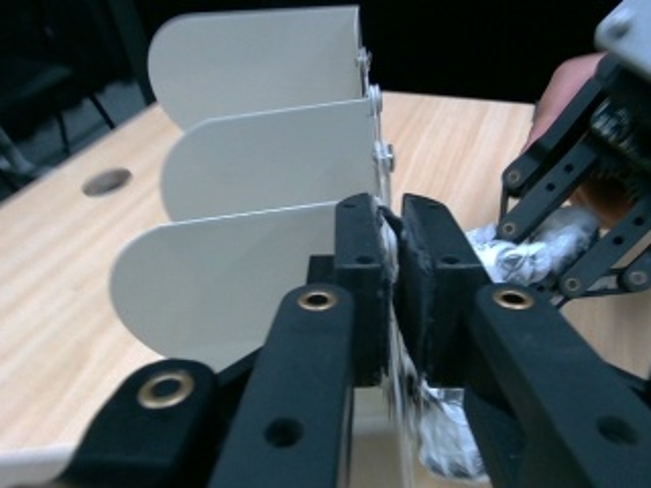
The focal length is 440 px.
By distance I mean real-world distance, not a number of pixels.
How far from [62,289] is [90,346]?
0.075m

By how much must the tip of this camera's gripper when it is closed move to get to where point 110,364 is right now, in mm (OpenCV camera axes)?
(-157, 77, 187)

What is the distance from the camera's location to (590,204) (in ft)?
0.644

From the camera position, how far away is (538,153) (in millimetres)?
173

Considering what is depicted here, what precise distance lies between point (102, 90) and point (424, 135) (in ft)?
8.244

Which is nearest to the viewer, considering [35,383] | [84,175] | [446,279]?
[446,279]

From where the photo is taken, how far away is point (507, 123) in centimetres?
44.2

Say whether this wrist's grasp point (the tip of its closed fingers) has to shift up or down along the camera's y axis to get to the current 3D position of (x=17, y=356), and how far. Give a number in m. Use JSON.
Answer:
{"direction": "down", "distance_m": 0.075}

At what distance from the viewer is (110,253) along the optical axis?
0.386 m

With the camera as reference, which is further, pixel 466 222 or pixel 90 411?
pixel 466 222

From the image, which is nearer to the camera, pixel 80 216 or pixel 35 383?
pixel 35 383

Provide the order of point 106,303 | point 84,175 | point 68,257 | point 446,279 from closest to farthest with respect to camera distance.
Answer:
1. point 446,279
2. point 106,303
3. point 68,257
4. point 84,175

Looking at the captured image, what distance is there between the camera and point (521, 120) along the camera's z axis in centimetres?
44.2

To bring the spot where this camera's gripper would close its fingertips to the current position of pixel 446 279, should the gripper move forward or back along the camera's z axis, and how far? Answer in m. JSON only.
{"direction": "back", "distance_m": 0.032}

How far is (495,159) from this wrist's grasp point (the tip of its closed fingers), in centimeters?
33.2

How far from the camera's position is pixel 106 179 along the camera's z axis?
0.481 metres

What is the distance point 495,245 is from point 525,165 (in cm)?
3.6

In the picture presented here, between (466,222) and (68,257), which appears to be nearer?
(466,222)

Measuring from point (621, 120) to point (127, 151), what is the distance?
50.0 centimetres

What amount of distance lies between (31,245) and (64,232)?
0.027 metres

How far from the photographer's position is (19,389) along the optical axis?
0.969ft

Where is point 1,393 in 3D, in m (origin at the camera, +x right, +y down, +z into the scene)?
(-0.206, 0.095, 0.295)

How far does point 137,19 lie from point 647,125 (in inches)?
62.13

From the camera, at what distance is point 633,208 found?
154mm

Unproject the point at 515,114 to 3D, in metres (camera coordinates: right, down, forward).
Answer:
(0.201, -0.137, 0.452)

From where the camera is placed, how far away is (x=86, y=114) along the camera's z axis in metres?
2.218

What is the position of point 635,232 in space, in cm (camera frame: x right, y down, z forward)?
(11.4, -0.4, 15.3)
